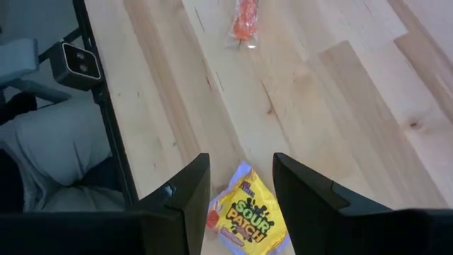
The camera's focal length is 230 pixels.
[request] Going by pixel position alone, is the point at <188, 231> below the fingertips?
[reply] yes
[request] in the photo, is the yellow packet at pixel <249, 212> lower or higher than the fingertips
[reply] lower
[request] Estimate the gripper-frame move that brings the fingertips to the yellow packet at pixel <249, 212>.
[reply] 0.011 metres to the right; 0.088 metres down; 0.069 metres forward
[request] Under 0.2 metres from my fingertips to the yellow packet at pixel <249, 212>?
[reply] yes
